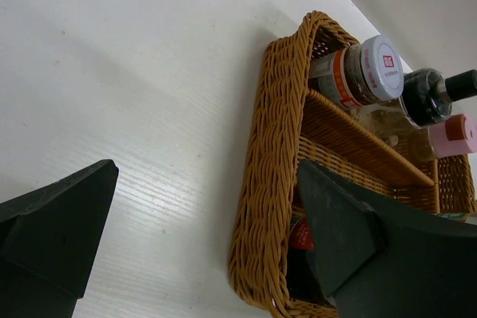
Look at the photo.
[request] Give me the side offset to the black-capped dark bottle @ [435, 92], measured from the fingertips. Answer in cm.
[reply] Around 22.3 cm to the right.
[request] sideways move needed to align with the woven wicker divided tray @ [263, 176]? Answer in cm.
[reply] For the woven wicker divided tray @ [263, 176]: 4.5 cm to the right.
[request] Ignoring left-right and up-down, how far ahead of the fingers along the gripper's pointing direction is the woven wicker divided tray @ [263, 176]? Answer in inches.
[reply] 2.3 in along the approach axis.
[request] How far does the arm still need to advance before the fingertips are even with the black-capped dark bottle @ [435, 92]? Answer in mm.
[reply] Roughly 142 mm ahead of the tips.
